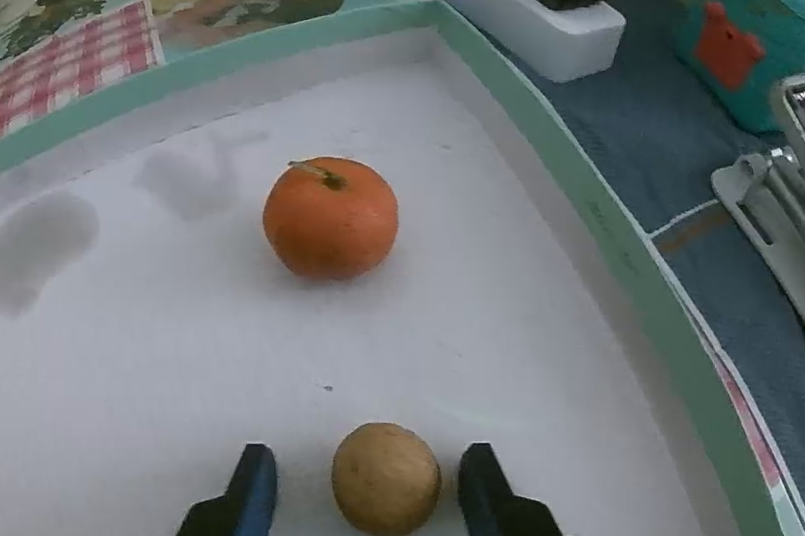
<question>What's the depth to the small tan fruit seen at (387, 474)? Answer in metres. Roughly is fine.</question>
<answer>Around 0.10 metres.</answer>
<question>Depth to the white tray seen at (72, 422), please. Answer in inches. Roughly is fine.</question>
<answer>The depth is 5 inches.</answer>
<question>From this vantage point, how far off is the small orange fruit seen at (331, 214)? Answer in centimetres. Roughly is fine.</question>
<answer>That's 13 centimetres.</answer>
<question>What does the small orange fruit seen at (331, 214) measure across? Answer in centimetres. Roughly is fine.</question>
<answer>About 4 centimetres, judging by the image.</answer>
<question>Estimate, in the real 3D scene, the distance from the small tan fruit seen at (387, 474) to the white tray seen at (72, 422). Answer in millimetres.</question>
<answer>About 96 millimetres apart.</answer>
